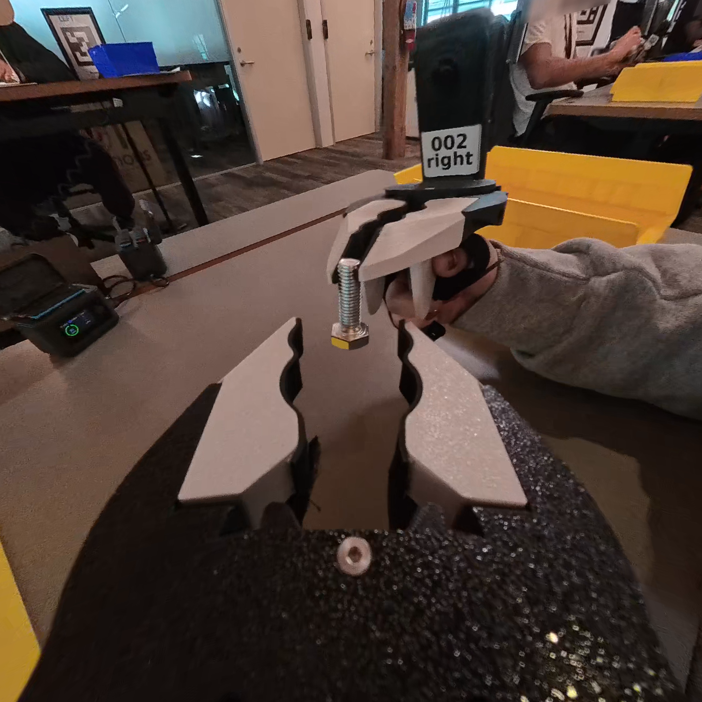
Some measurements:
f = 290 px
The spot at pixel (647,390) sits 0.223 metres from the camera.
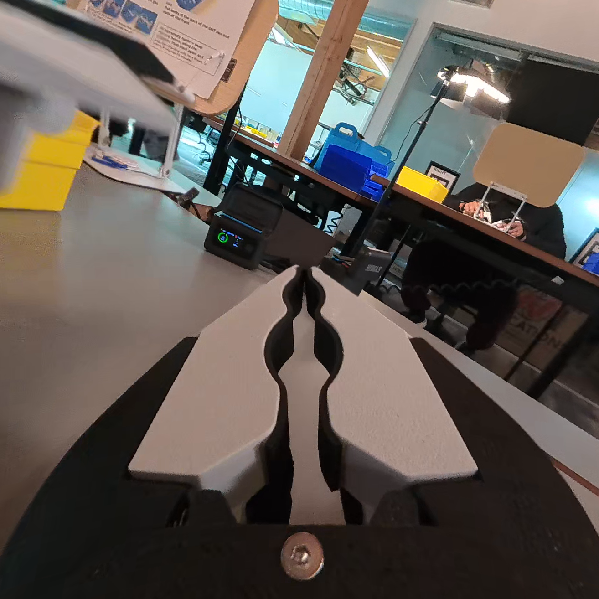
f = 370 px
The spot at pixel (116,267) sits 0.344 metres from the camera.
